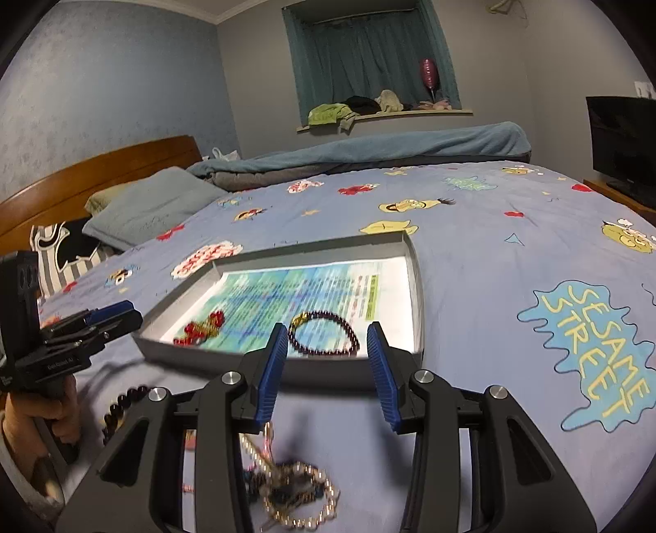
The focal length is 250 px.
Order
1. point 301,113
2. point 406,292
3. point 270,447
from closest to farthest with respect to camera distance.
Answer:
point 270,447
point 406,292
point 301,113

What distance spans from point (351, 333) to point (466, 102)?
236.8 centimetres

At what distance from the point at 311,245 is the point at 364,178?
2.119 feet

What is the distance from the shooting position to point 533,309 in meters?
0.159

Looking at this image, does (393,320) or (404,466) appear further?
(393,320)

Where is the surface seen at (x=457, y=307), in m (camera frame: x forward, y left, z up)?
(0.197, -0.116, -0.033)

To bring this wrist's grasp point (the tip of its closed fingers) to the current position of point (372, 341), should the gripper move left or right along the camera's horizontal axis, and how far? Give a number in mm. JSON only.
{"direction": "right", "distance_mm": 20}

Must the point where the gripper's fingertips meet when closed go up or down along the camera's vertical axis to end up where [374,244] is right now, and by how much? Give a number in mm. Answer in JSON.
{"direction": "up", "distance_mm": 67}

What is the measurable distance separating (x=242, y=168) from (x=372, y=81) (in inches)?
79.14

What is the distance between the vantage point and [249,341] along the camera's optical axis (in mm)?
227

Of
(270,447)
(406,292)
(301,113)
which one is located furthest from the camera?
(301,113)

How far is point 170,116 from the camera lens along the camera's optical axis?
1.397 m

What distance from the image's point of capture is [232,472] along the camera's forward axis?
4.0 centimetres

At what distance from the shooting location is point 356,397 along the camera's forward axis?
0.148 m

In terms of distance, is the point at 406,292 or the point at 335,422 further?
the point at 406,292

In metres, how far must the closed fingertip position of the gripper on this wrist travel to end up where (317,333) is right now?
0.088

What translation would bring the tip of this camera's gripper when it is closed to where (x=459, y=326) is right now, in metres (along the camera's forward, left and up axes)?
(0.048, -0.106, -0.009)

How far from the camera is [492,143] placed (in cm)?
81.2

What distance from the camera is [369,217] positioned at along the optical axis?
47.0cm

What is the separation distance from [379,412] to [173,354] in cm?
18.0

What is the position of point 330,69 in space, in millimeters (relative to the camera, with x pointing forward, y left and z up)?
(2154, -60, 2213)

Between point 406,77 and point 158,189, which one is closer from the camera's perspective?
point 158,189

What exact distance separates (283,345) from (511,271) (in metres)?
0.243

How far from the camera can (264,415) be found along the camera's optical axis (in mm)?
68

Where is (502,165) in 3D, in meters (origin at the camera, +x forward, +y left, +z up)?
(0.727, -0.674, 0.393)

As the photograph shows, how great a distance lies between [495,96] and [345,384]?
8.316ft

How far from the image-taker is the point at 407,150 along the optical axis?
3.223 feet
